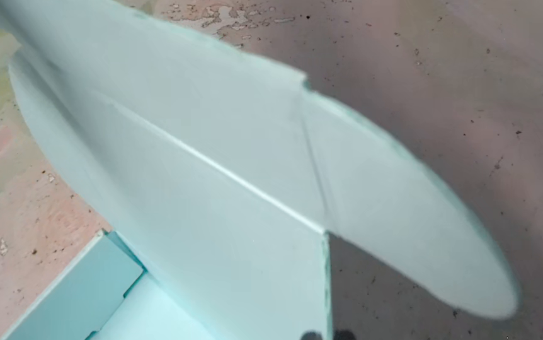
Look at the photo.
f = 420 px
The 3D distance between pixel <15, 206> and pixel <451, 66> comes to 30.5 cm.
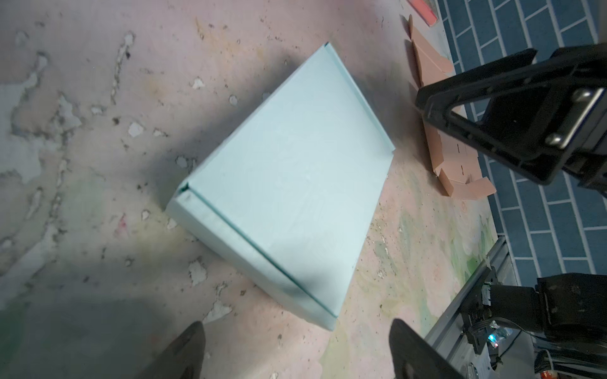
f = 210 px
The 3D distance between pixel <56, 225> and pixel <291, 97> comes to 12.6 cm.
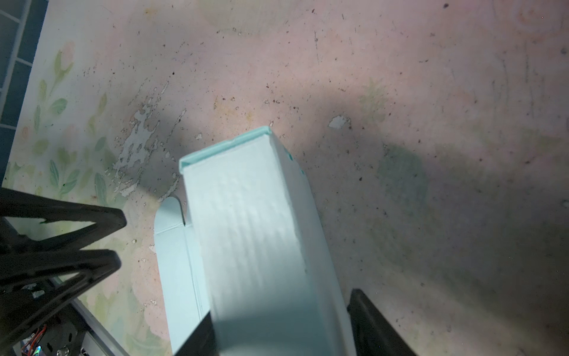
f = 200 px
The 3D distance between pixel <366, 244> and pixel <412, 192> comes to 4.9 cm.
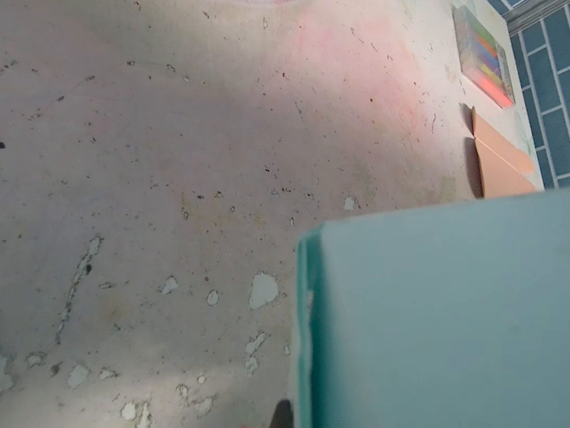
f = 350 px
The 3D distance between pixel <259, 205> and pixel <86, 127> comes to 9.7 cm.
